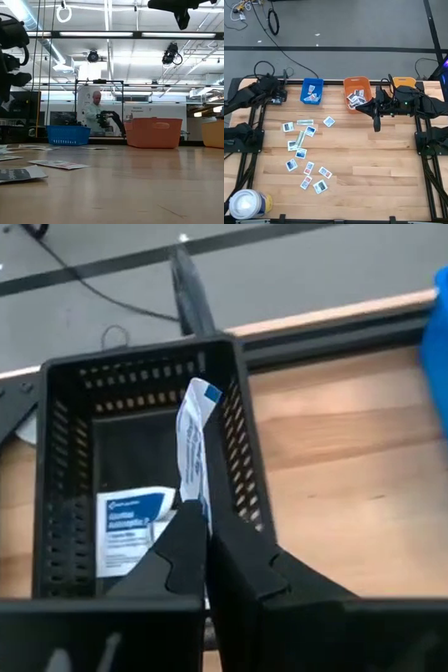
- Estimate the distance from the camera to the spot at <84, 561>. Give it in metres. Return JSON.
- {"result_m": 0.213}
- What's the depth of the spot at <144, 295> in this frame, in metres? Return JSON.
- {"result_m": 1.347}
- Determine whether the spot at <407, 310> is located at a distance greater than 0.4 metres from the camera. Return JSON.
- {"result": false}
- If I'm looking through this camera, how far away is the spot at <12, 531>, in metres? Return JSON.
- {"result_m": 0.231}
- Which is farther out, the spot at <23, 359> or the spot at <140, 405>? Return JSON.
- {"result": "spot at <23, 359>"}
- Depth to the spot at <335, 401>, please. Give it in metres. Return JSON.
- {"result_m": 0.265}
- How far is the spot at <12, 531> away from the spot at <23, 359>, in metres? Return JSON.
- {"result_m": 1.215}
